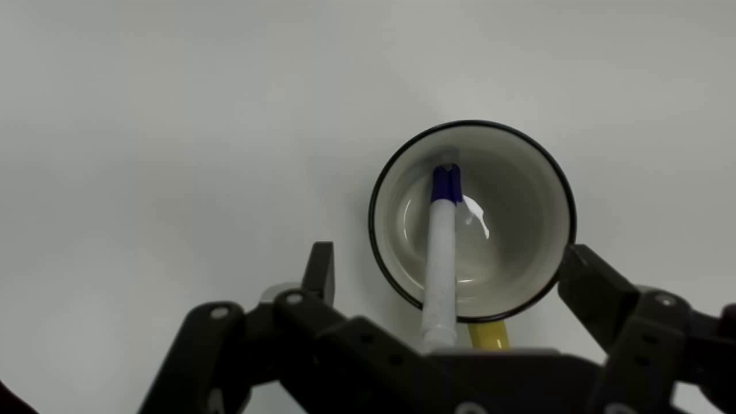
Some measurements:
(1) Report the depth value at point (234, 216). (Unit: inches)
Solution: It's roughly 11.7in from the lens.
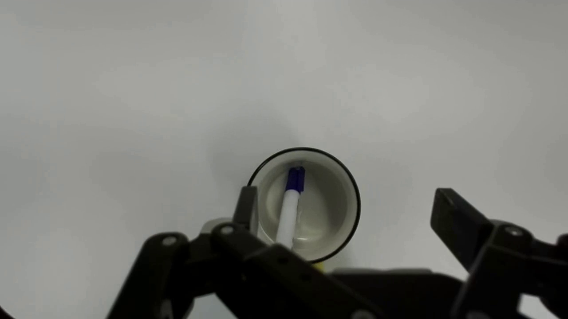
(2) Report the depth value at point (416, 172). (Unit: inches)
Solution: It's roughly 13.5in from the lens.
